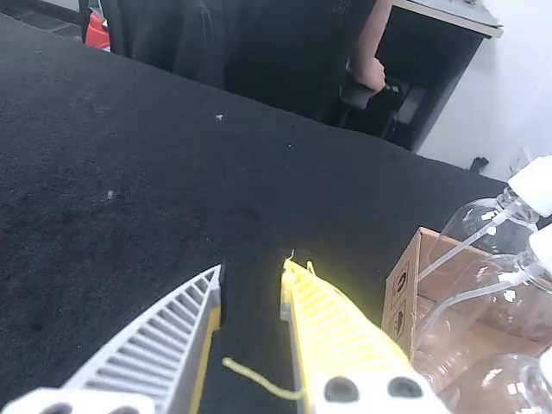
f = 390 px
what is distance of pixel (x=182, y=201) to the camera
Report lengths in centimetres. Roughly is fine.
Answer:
The z-distance from the camera to pixel (x=182, y=201) is 29 centimetres.
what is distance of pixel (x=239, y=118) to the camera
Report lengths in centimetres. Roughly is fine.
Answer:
The z-distance from the camera to pixel (x=239, y=118) is 40 centimetres.
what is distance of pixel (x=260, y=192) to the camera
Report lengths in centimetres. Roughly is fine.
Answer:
The z-distance from the camera to pixel (x=260, y=192) is 32 centimetres.
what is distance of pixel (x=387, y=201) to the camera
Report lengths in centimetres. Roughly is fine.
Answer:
The z-distance from the camera to pixel (x=387, y=201) is 35 centimetres.
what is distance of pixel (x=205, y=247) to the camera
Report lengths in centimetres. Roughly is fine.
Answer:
The z-distance from the camera to pixel (x=205, y=247) is 27 centimetres.
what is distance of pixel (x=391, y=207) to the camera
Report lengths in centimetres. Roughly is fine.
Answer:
The z-distance from the camera to pixel (x=391, y=207) is 34 centimetres.
